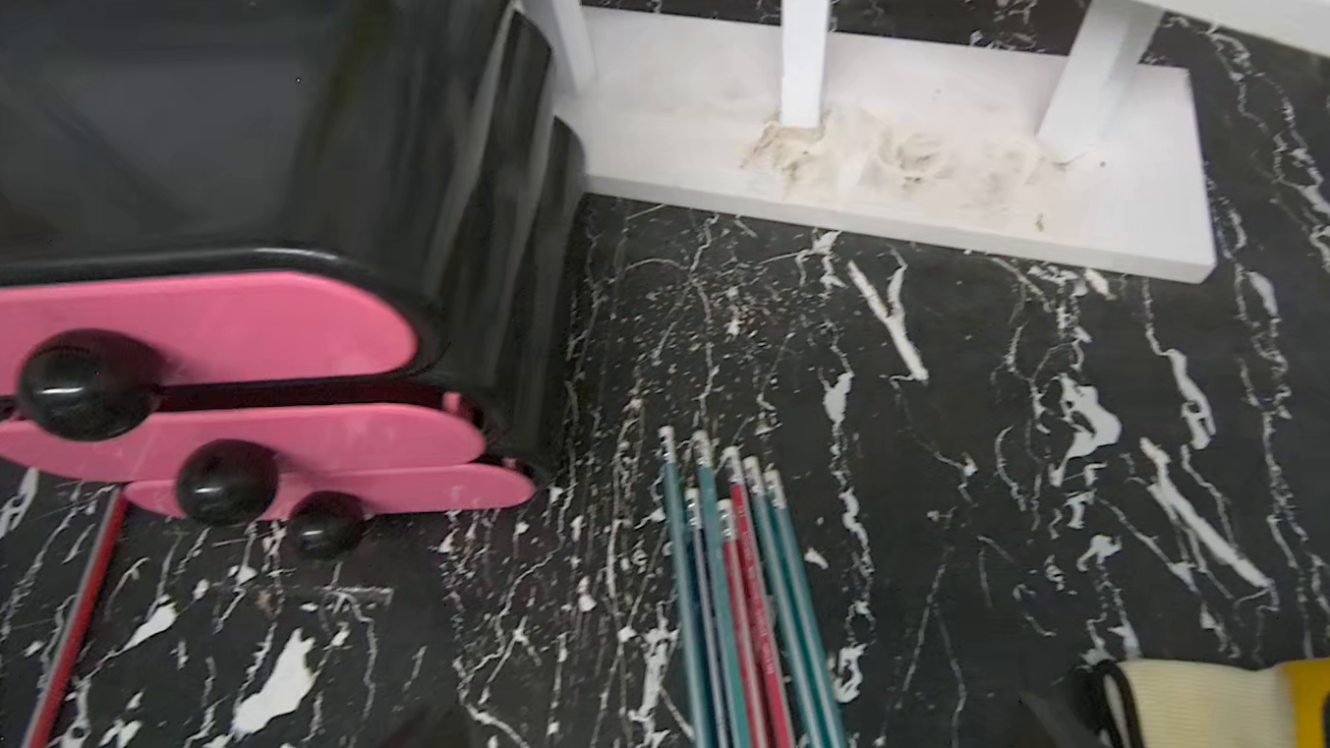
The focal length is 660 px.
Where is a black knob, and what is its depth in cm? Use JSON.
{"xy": [88, 373], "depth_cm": 18.5}
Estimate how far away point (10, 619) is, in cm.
31.6
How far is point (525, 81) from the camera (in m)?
0.312
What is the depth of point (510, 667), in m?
0.294
